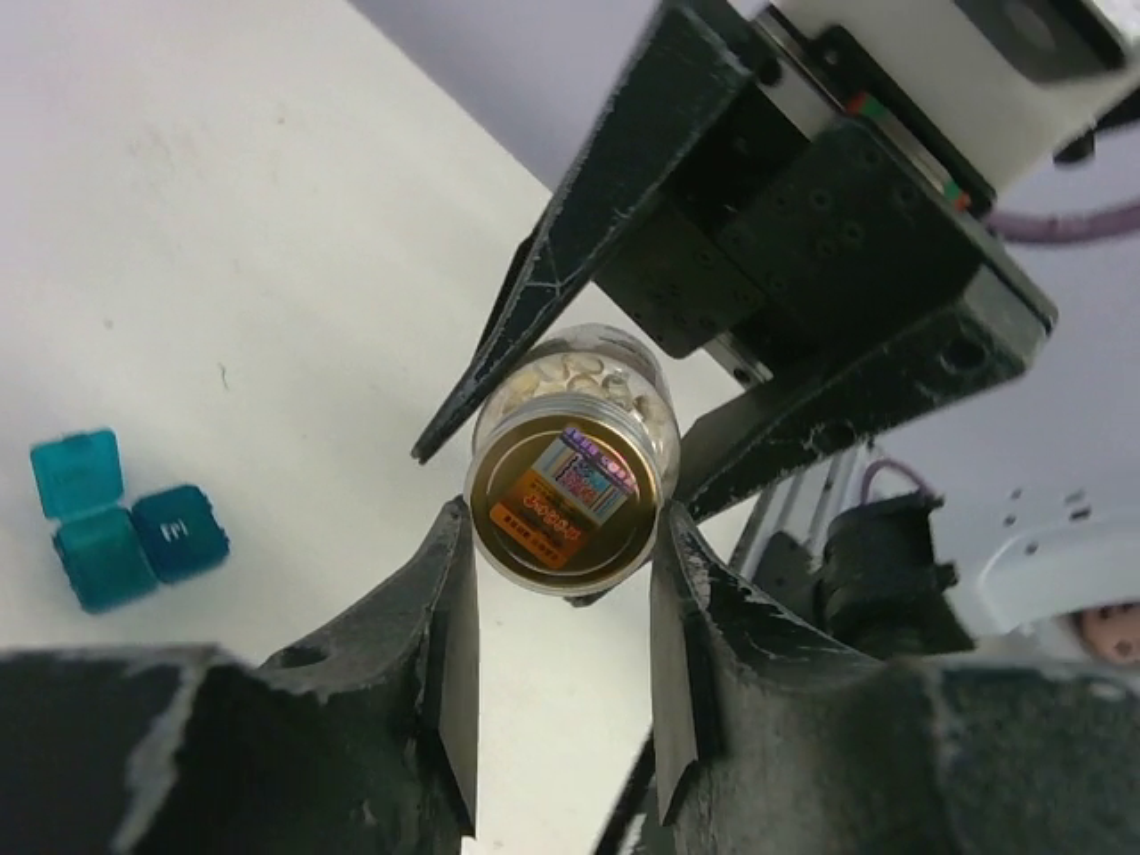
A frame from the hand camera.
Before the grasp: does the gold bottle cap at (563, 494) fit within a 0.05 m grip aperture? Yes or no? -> yes
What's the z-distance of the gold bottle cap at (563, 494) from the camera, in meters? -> 0.134 m
